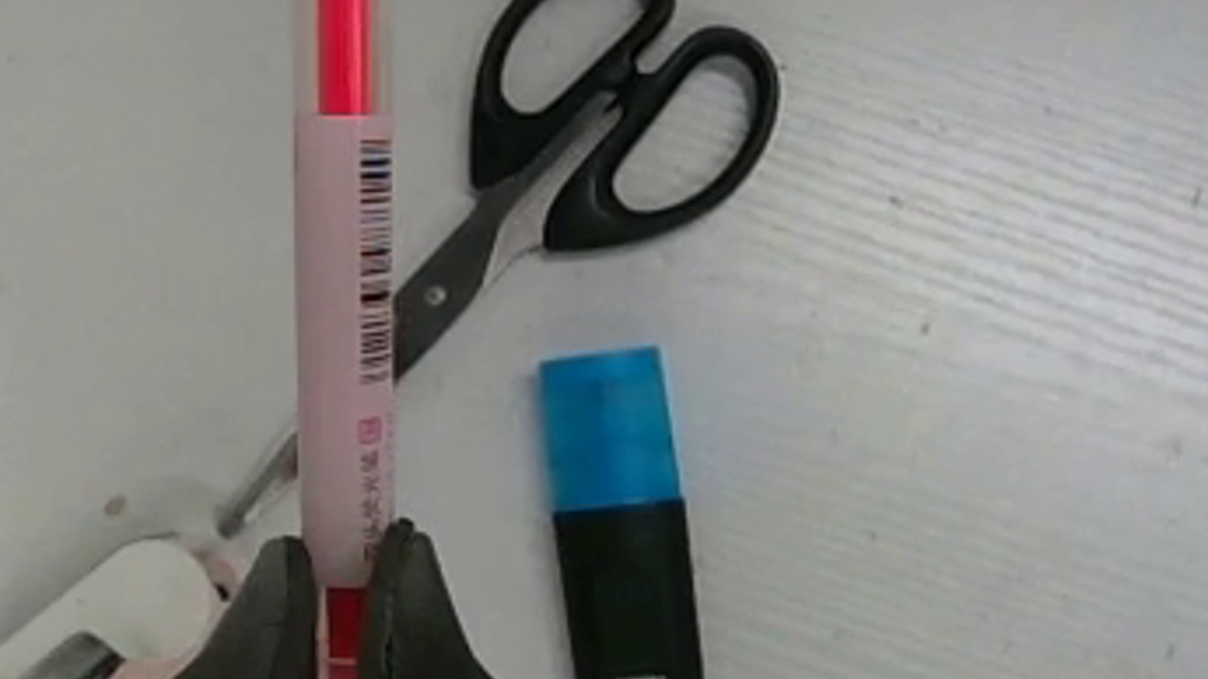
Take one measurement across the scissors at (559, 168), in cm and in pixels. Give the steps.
True size ≈ 5.3 cm
Edges: (491, 40), (603, 250)
Apparent size = √((603 - 491)² + (250 - 40)²) = 238 px
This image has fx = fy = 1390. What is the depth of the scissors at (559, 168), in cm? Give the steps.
Distance from the camera = focal length · true size / apparent size = 1390 · 5.3 / 238 = 31.0 cm
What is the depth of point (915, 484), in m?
0.29
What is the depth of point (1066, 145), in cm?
28.7
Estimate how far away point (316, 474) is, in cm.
14.2
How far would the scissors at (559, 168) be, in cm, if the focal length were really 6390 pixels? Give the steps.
Distance from the camera = focal length · true size / apparent size = 6390 · 5.3 / 238 = 142.3 cm
